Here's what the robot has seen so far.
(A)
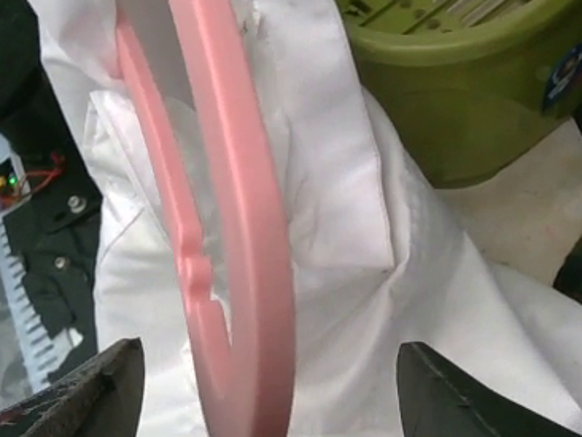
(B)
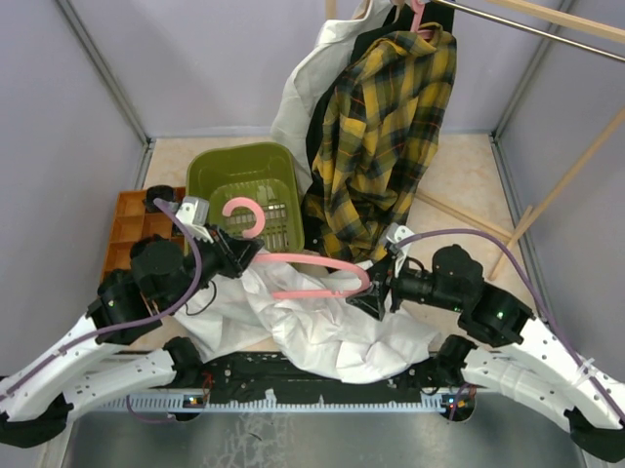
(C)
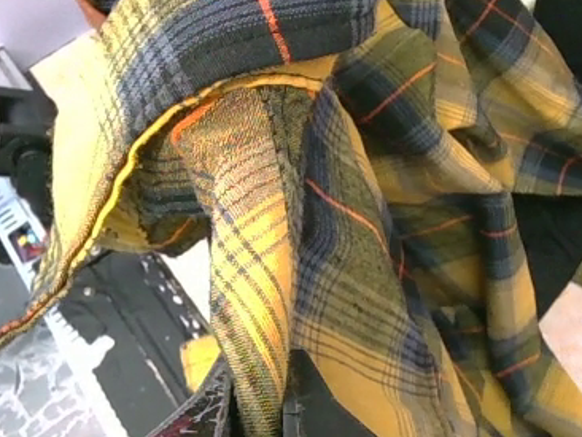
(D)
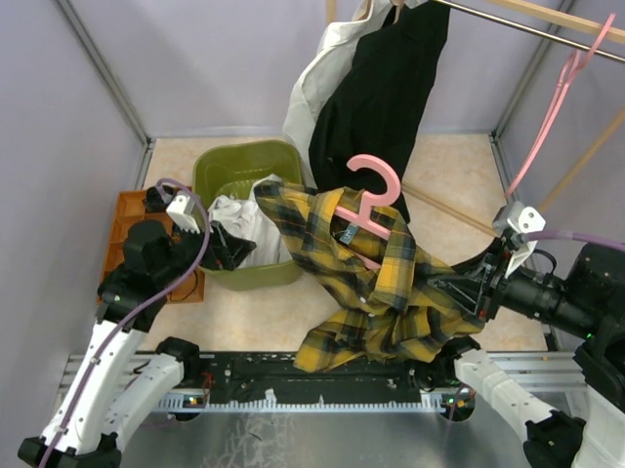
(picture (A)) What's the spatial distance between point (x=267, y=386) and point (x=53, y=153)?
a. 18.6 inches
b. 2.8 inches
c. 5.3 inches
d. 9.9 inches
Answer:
a. 18.6 inches
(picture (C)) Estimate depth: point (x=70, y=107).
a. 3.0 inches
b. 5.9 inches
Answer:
b. 5.9 inches
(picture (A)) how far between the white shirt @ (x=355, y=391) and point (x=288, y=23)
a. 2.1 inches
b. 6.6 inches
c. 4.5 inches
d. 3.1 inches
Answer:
b. 6.6 inches
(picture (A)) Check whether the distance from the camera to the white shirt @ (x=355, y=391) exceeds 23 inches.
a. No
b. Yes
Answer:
a. No
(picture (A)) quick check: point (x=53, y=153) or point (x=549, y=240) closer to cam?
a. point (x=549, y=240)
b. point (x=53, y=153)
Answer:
a. point (x=549, y=240)
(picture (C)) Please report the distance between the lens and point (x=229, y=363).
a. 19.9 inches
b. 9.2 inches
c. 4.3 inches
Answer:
c. 4.3 inches
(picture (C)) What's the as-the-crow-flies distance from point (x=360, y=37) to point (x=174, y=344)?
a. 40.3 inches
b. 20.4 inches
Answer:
b. 20.4 inches
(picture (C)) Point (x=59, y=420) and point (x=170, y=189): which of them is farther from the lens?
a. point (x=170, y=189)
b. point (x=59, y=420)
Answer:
b. point (x=59, y=420)
